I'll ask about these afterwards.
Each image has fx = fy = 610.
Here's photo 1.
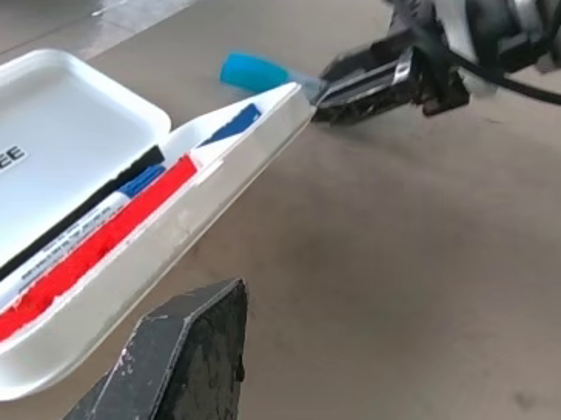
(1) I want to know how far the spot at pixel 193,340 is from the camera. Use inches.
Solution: 2.9 inches
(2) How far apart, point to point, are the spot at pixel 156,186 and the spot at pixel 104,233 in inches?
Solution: 1.0 inches
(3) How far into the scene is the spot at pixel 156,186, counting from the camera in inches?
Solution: 9.2 inches
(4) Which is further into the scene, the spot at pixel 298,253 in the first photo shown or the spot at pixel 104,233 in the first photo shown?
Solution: the spot at pixel 298,253 in the first photo shown
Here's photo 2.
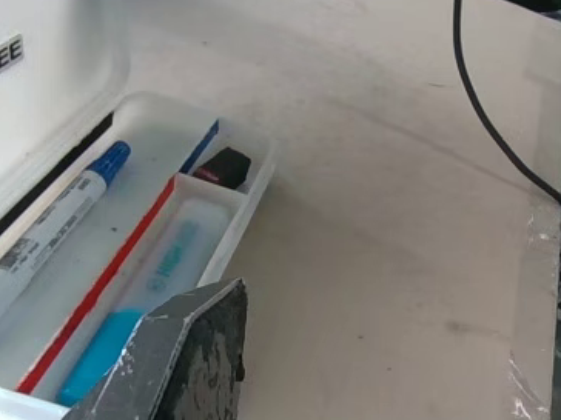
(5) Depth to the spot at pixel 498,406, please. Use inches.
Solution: 9.6 inches
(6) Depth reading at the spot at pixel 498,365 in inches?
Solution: 10.3 inches
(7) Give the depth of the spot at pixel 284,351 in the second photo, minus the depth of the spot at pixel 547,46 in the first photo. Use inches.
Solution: -2.7 inches
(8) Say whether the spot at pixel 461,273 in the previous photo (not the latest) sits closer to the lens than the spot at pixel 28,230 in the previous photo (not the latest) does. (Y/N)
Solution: N
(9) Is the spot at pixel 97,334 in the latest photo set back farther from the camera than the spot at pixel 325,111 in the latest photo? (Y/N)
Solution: N
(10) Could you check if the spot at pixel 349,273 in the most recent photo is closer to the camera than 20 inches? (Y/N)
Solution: Y
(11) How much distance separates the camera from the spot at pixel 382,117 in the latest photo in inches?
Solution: 16.2 inches
